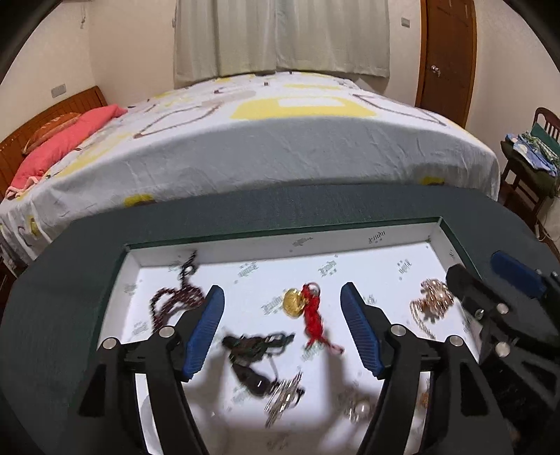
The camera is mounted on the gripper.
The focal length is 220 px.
### Can you tell how far the spot at pixel (295, 257) is from the camera? Answer in inches. Number only.
7.9

### Can you tell how far the spot at pixel (192, 302) is from the camera? Answer in inches. Number only.
6.5

### Can you tell how far the spot at pixel (428, 102) is from the camera? Answer in inches. Number only.
54.2

### Can you tell how far the spot at pixel (285, 165) is from the camera? Answer in inches. Number only.
12.8

### Can you tell how far the spot at pixel (229, 241) is from the camera? Answer in inches. Number only.
7.2

### Can you tell how far the spot at pixel (447, 262) is from the camera? Answer in inches. Number only.
6.7

